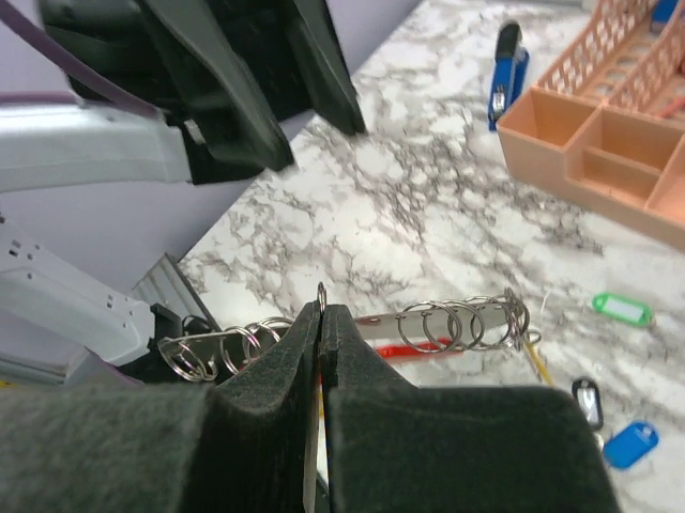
Pixel (332, 374) appears at a camera distance of 0.085 m.
Pixel (76, 425) appears at a camera distance of 0.032 m.
Pixel (468, 58) appears at a camera distance of 0.669 m.
